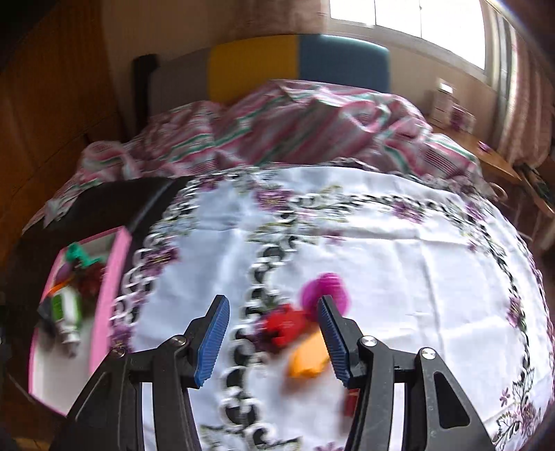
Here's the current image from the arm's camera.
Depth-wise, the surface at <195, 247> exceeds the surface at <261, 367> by 10.3 cm.
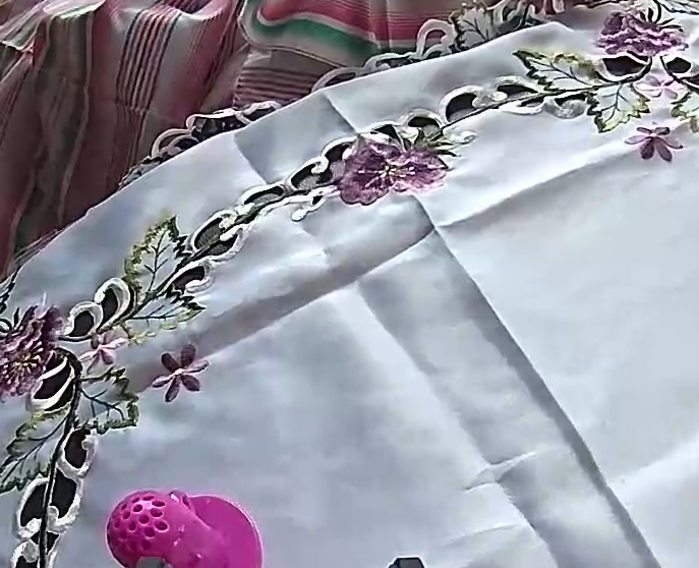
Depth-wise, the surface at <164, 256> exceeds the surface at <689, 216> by 8.9 cm.
